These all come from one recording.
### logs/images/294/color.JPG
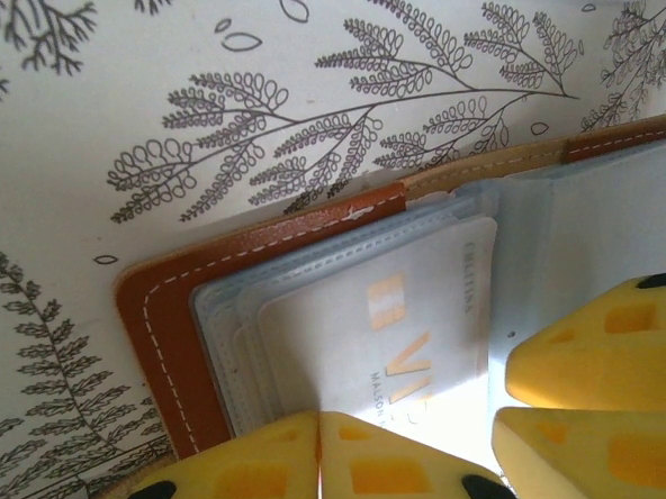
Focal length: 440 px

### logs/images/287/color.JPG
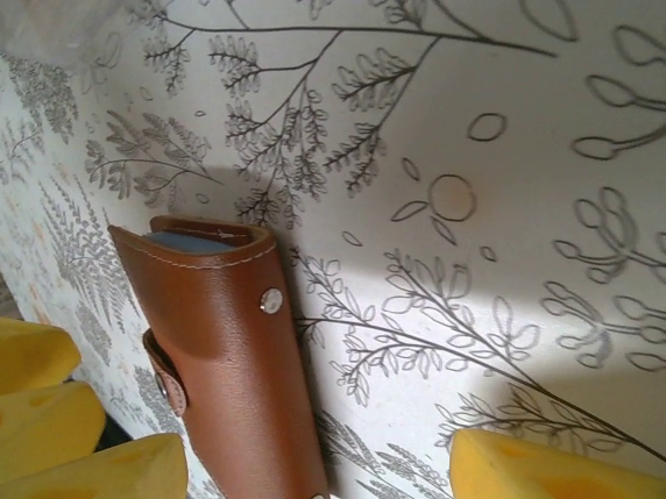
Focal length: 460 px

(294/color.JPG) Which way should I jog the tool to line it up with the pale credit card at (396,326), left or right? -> Relative to the end effector, the pale credit card at (396,326) falls on the right.
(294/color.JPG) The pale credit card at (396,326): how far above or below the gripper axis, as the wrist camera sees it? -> From the hand camera's perspective, the pale credit card at (396,326) is offset from the gripper centerline by 2 centimetres up.
